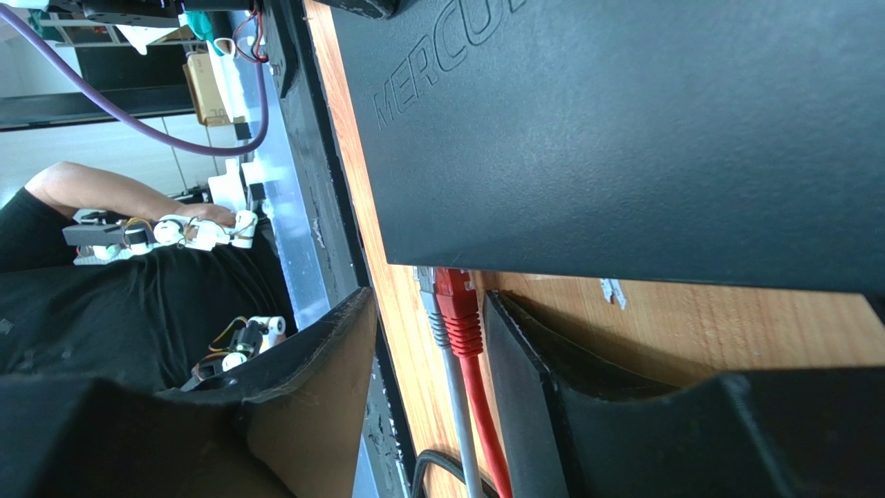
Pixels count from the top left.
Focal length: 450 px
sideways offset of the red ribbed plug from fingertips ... right by 0.7 centimetres
